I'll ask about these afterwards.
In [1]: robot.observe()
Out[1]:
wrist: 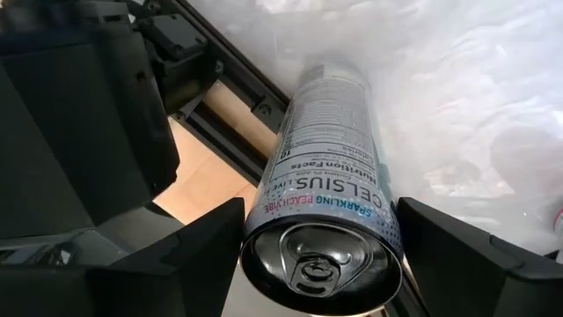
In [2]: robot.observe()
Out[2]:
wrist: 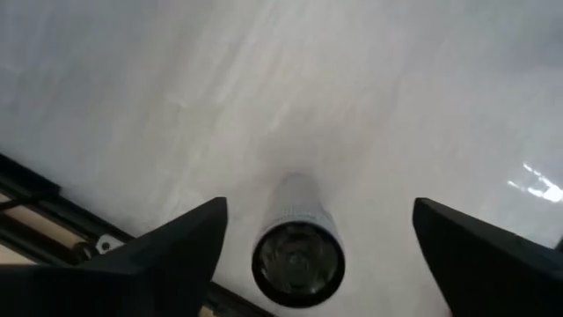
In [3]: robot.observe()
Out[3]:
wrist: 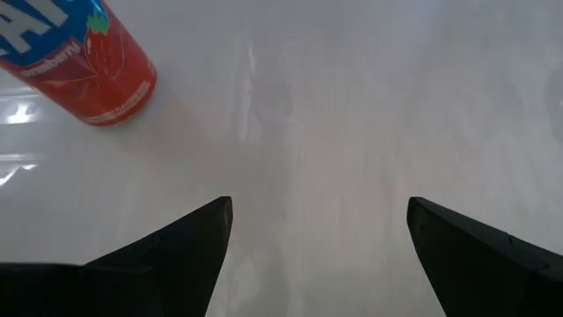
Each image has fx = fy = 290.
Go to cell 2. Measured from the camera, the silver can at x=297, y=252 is 6.5 inches away.
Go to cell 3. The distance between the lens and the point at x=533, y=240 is 5.5 inches.
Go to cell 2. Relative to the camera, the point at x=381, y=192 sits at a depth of 13.0 inches.
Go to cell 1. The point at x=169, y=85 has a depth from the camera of 6.3 inches.
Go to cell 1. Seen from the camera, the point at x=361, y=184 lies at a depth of 3.9 inches.
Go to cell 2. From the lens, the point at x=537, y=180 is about 12.6 inches away.
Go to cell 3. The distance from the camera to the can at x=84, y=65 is 6.3 inches.
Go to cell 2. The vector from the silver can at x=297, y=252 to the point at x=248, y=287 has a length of 8.7 inches.
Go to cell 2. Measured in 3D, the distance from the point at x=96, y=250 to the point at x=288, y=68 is 12.0 inches.
